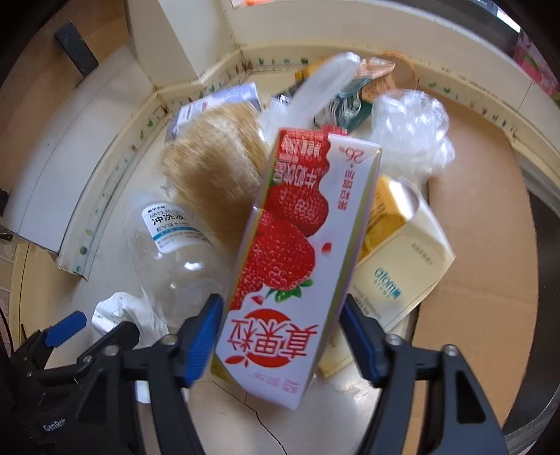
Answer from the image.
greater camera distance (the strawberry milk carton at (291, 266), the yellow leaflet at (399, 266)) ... the yellow leaflet
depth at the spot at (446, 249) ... 9.6 centimetres
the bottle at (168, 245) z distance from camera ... 10.1 centimetres
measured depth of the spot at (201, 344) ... 7.7 centimetres
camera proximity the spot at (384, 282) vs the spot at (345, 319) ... the spot at (345, 319)
